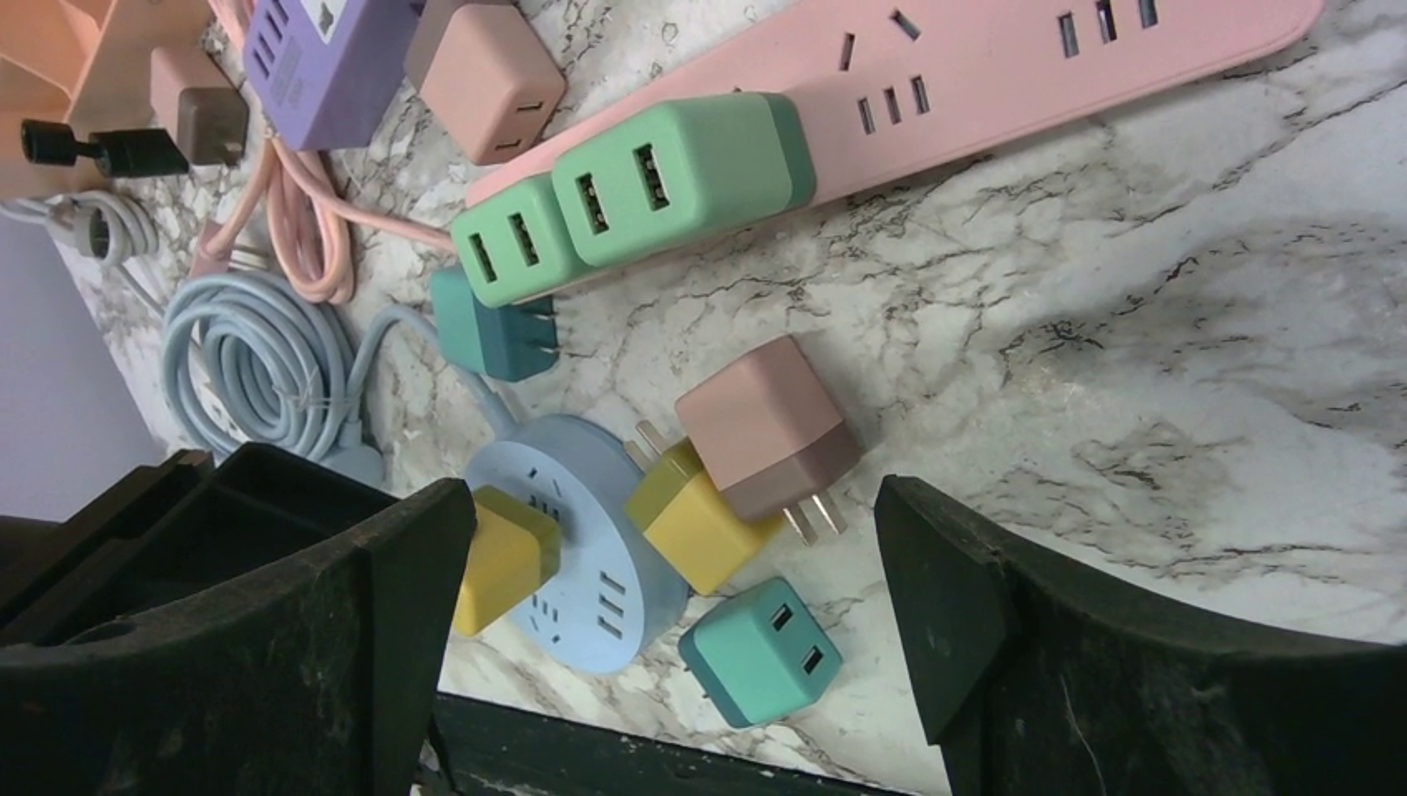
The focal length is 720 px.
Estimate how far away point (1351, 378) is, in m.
0.15
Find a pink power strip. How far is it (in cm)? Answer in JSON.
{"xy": [921, 82], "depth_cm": 15.1}
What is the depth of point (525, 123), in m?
0.24
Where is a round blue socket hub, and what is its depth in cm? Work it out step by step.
Position in the image: (613, 597)
Edges: (524, 423), (624, 665)
Size in pixels = √((624 − 524)² + (665 − 423)²) = 262 px
True size ≈ 10.5 cm
Depth = focal length × true size ÷ size in pixels = 720 × 10.5 ÷ 262 = 28.9 cm
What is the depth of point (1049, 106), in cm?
13.8
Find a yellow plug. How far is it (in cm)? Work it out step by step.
Position in the image: (681, 514)
Edges: (650, 466), (745, 561)
Size in pixels = √((745 − 650)² + (561 − 466)²) = 134 px
True size ≈ 4.5 cm
Depth = focal length × true size ÷ size in pixels = 720 × 4.5 ÷ 134 = 24.2 cm
